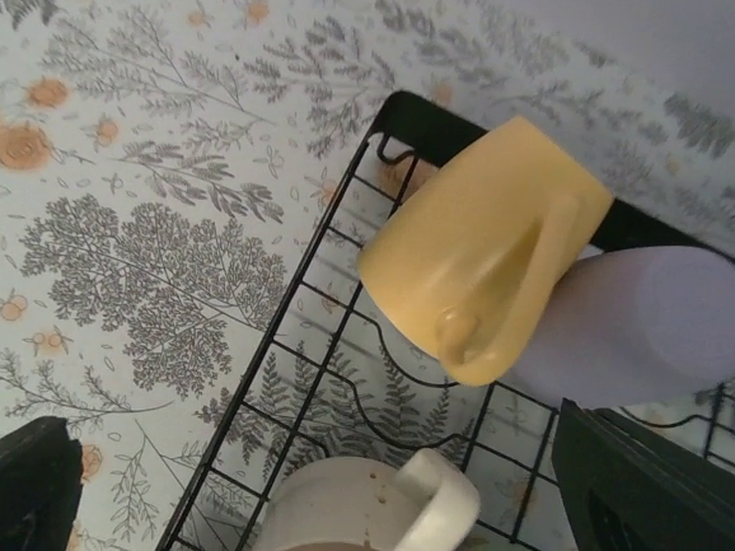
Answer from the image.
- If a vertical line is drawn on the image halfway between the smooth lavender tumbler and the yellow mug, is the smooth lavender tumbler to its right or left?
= right
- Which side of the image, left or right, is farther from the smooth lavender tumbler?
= left
